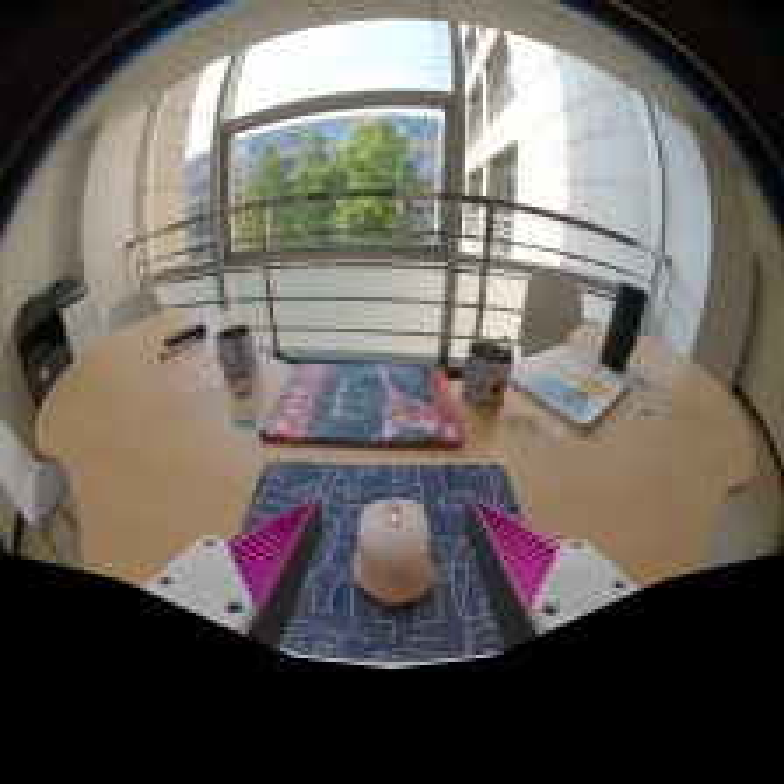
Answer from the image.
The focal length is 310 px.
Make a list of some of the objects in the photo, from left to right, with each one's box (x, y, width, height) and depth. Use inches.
printed mug: [217, 326, 42, 56], 19.5 in
small card: [231, 410, 28, 20], 17.2 in
dark blue mouse pad: [242, 462, 280, 200], 8.1 in
beige computer mouse: [354, 497, 80, 105], 9.4 in
printed mug: [462, 343, 49, 63], 17.6 in
white book: [511, 346, 119, 84], 20.7 in
white chair: [518, 270, 66, 87], 50.8 in
black cylindrical bottle: [598, 284, 50, 87], 20.9 in

